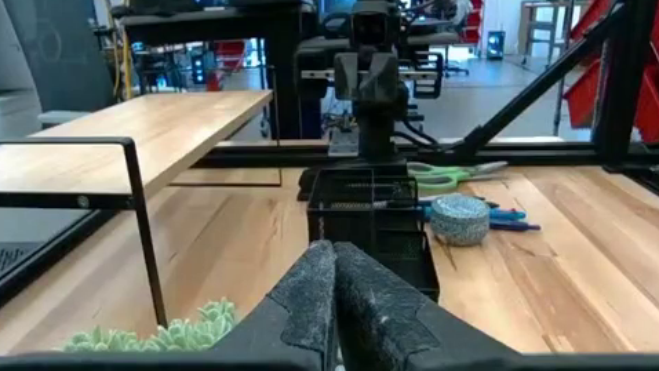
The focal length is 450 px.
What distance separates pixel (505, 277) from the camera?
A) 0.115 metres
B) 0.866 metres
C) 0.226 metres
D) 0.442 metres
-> D
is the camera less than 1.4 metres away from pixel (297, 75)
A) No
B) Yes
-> B
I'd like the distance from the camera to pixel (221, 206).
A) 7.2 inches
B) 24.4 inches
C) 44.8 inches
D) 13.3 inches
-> B
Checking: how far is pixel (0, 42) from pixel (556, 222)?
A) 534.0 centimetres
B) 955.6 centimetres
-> A
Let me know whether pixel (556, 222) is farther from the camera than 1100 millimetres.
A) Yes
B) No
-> B
